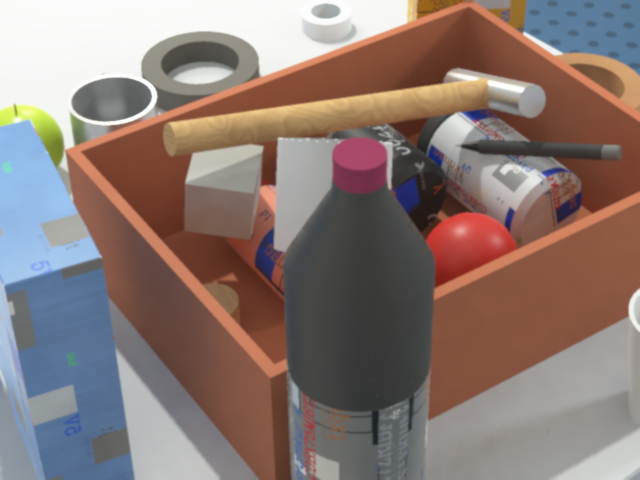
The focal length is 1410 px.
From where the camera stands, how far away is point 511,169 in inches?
44.83

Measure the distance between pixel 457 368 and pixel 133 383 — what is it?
0.806 feet

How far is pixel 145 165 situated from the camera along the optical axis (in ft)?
3.724

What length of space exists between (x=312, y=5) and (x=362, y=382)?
71.8 centimetres

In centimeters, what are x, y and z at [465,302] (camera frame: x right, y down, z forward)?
(10.1, 4.3, 97.6)

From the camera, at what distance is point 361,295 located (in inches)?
30.52

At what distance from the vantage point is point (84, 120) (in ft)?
3.934

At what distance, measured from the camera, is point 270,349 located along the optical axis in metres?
1.086

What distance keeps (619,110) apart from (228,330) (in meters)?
0.393

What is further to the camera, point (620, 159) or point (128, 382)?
point (620, 159)

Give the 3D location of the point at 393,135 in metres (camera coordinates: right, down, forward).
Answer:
(0.061, -0.087, 1.173)

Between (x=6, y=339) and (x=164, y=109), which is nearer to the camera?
(x=6, y=339)

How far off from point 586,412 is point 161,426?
1.024 feet

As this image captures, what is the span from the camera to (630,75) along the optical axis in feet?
4.378

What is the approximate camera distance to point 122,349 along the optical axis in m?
1.092

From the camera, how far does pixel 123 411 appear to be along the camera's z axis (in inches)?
36.97

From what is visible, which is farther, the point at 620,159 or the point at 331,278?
the point at 620,159
